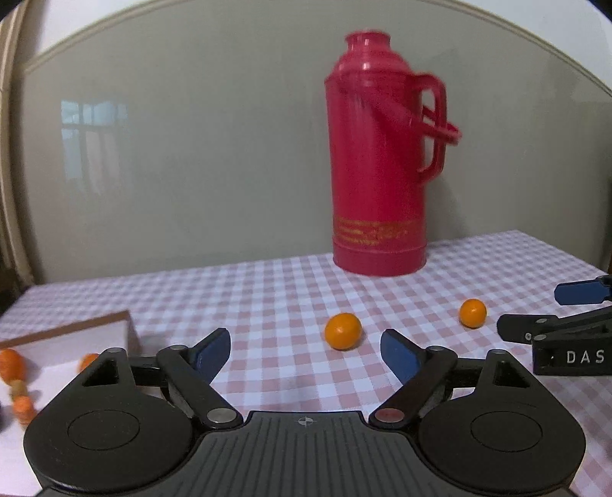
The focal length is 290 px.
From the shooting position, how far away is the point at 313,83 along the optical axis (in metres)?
0.42

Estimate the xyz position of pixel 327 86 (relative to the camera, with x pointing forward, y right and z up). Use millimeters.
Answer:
(350, 32, 253)

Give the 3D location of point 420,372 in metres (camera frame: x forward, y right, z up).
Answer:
(0.081, 0.036, -0.035)

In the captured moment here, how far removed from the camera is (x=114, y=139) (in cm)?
41.1

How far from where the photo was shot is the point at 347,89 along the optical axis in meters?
0.32

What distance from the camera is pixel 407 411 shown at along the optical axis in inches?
2.44

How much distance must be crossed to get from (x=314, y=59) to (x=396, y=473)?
1.779 feet

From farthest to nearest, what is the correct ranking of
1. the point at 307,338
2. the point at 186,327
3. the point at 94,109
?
the point at 94,109
the point at 186,327
the point at 307,338

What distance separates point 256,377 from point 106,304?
29.6cm

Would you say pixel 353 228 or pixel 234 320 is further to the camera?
pixel 353 228

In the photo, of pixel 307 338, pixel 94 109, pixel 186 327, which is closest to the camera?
pixel 307 338

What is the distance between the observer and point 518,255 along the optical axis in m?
0.41

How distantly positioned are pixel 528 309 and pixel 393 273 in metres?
0.20

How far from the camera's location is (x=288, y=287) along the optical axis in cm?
38.5

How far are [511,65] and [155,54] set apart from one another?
781 mm

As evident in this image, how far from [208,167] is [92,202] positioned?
260mm

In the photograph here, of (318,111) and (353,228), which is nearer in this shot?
(353,228)

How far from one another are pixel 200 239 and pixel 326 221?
23.4 cm

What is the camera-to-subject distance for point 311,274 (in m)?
0.42

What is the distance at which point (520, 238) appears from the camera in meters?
0.50

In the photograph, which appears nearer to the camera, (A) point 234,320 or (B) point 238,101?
(A) point 234,320

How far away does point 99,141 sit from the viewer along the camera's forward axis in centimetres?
40.6

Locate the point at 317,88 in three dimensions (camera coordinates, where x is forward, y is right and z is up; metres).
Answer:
(0.429, 0.020, 0.304)
